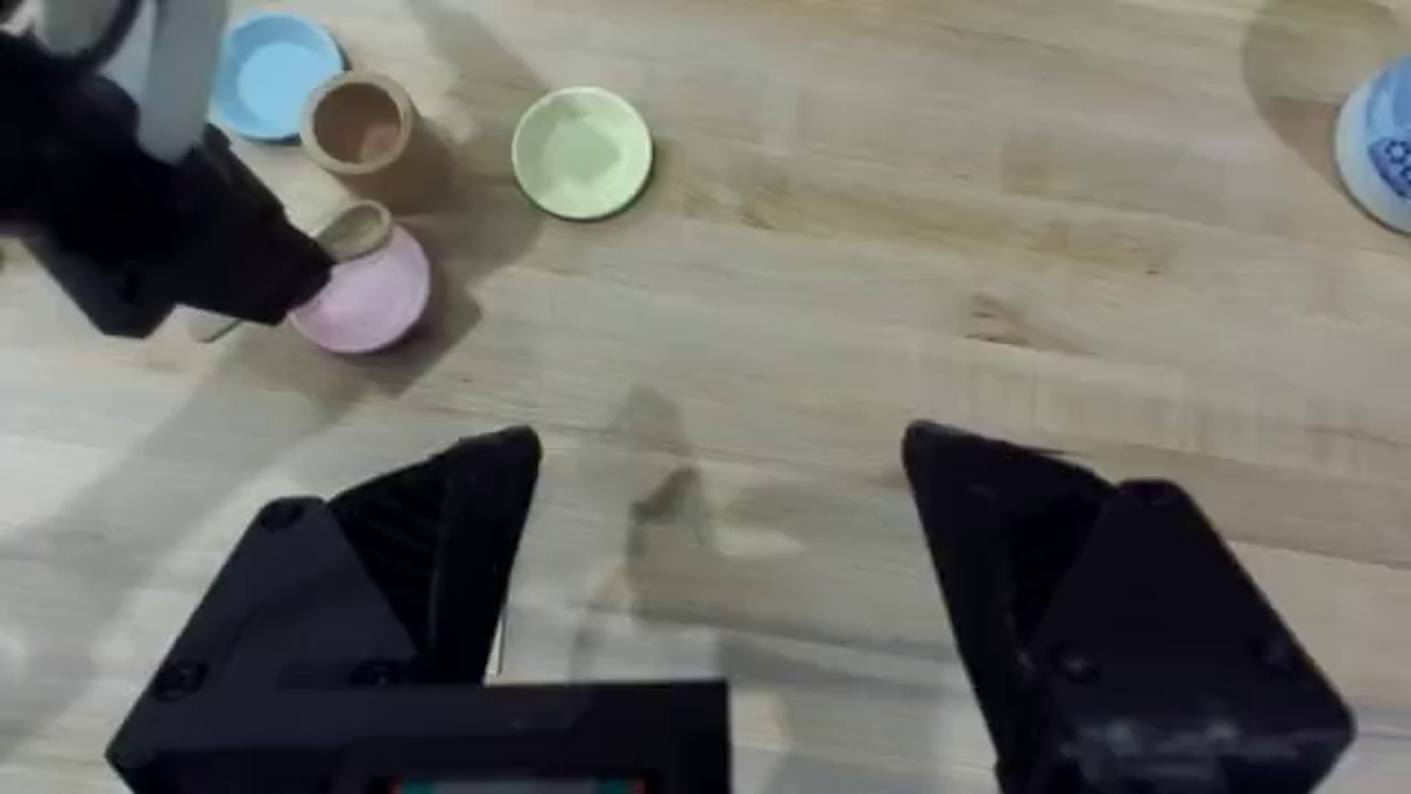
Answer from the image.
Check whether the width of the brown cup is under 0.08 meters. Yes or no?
yes

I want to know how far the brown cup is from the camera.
0.450 meters

